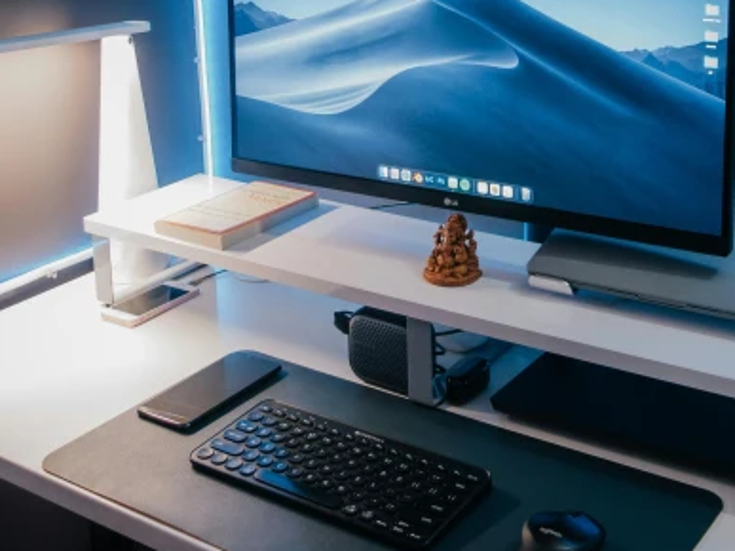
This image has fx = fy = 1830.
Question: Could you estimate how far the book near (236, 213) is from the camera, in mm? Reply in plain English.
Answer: In this image, the depth of the book near (236, 213) is roughly 2050 mm.

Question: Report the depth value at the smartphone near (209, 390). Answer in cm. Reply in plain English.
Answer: The estimated depth of the smartphone near (209, 390) from the camera is 190.9 cm.

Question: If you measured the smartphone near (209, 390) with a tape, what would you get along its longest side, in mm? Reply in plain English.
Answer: The longest side of the smartphone near (209, 390) is approximately 154 mm.

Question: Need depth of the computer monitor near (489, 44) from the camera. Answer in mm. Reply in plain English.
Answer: The camera is separated from the computer monitor near (489, 44) by 1860 mm.

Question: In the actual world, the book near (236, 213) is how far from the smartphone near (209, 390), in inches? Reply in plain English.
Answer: The 3D distance between the book near (236, 213) and the smartphone near (209, 390) comes to 9.0 in.

